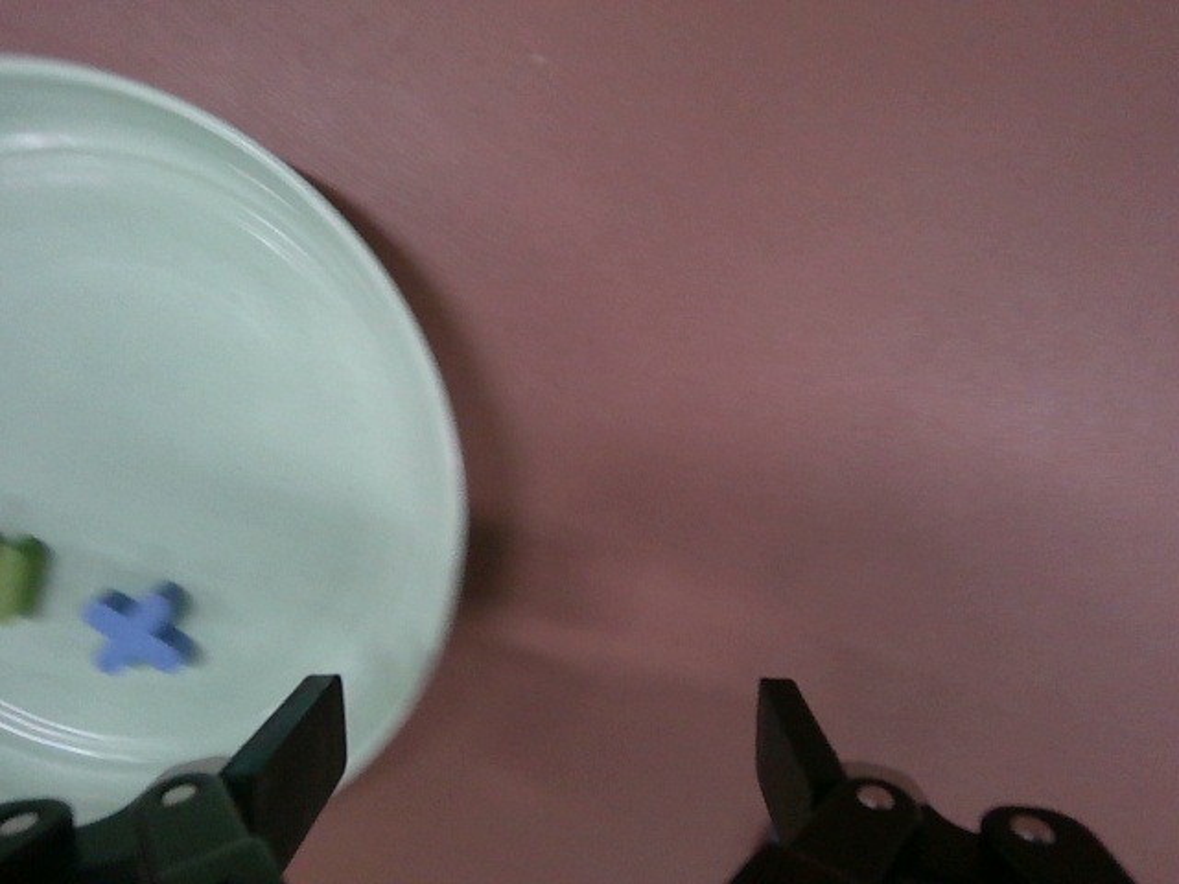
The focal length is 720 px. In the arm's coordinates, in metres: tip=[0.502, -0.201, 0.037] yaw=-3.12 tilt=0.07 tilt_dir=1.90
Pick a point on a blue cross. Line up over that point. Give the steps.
Blue cross: at (140, 634)
Spot straight below the gripper: (556, 639)
Offset right in the image ≈ -0.114 m
Offset up in the image ≈ 0.009 m
Image right, in the arm's axes = (cos(yaw), sin(yaw)) = (cos(-3.12), sin(-3.12)) = (-1.000, -0.022)
Image up, in the arm's axes = (-sin(yaw), cos(yaw)) = (0.022, -1.000)
Move = offset right * image right + offset up * image up = -0.114 * (-1.000, -0.022) + 0.009 * (0.022, -1.000) = (0.114, -0.006) m
New position = tip + move = (0.502, -0.201) + (0.114, -0.006) = (0.616, -0.207) m
Length of the move = sqrt(0.114^2 + (-0.006)^2) = 0.114 m
Lined up before the move (within 0.02 m)? 0.114 >= 0.02, so no
